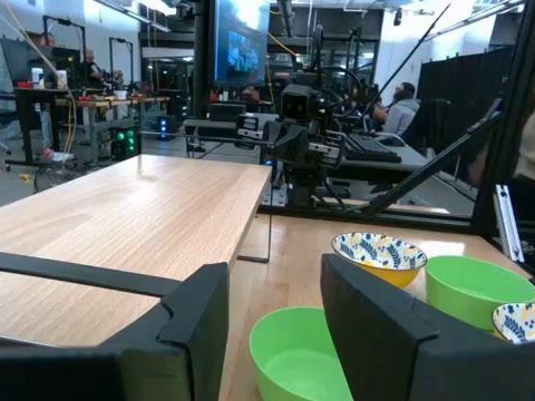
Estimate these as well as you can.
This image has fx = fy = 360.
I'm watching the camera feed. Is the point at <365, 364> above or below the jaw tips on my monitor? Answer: below
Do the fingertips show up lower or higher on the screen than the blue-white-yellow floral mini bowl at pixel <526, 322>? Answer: higher
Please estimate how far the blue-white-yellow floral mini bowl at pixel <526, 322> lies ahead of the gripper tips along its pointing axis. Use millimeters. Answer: 211 mm
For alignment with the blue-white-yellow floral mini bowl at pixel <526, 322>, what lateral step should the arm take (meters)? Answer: right: 0.288 m
